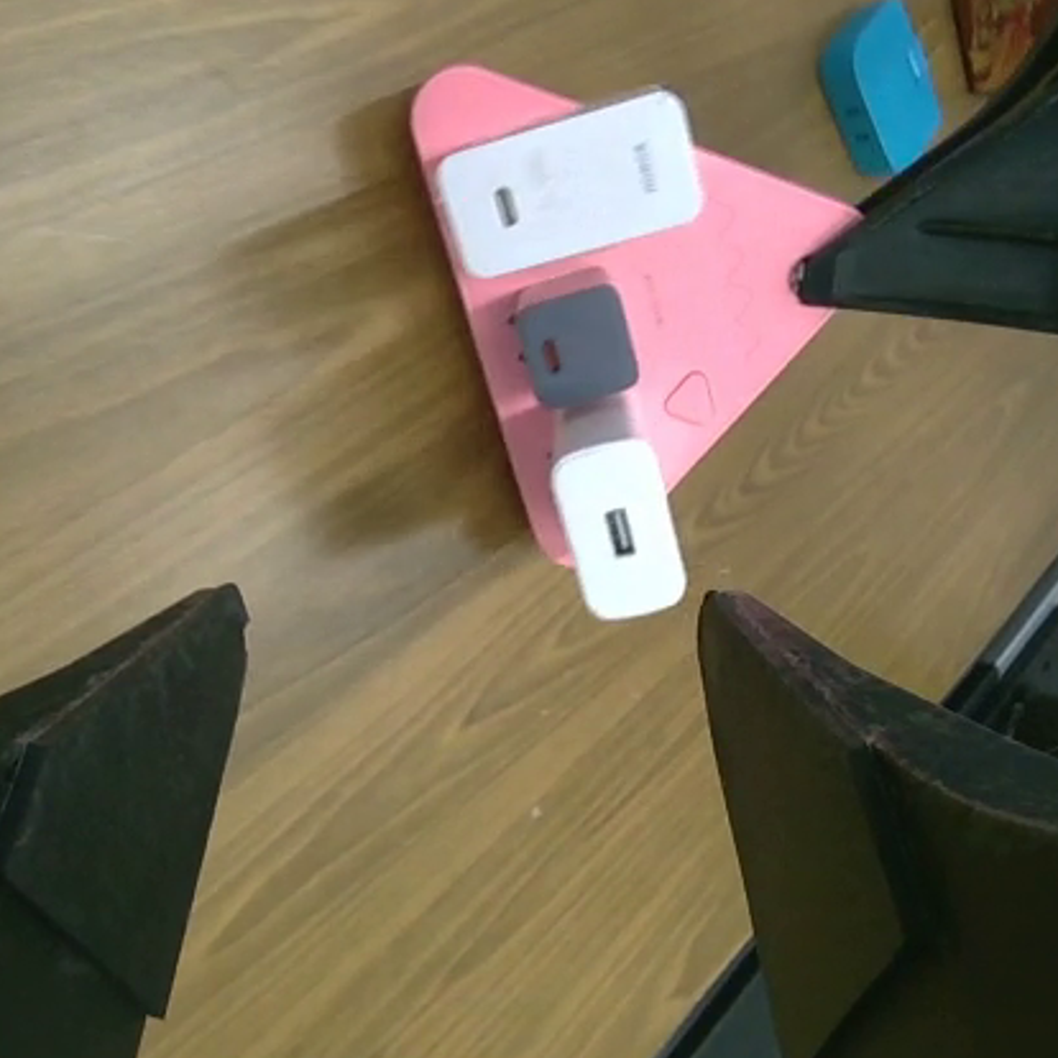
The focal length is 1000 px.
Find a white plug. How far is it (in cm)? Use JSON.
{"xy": [596, 177], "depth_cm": 21.7}
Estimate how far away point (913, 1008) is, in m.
0.075
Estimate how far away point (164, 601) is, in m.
0.258
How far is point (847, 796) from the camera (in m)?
0.088
